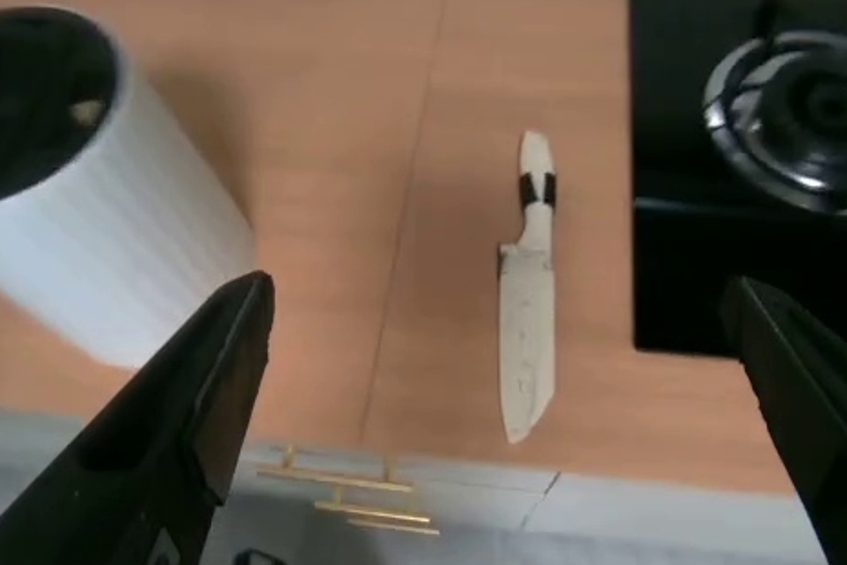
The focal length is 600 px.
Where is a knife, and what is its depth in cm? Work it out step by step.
Location: (527, 343)
Edge pixels: (500, 287), (554, 287)
Size in pixels = 554 - 500 = 54 px
Actual size: about 4.2 cm
Distance from the camera = focal length * actual size / size in pixels = 600 * 4.2 / 54 = 46.7 cm
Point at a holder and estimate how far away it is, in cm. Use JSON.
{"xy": [51, 195], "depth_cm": 28.5}
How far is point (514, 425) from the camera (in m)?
0.42
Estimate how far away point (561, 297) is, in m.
0.47
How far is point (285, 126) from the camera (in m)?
0.55
